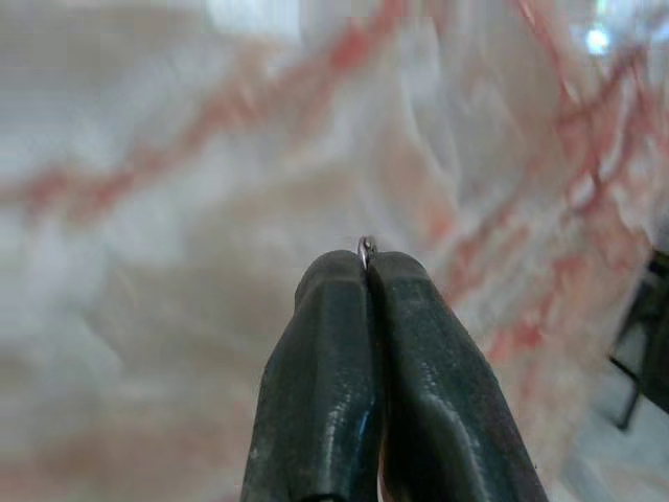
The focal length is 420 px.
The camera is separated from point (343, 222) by 210 millimetres.
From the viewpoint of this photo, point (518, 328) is 380 millimetres away.
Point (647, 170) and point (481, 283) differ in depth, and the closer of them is point (481, 283).
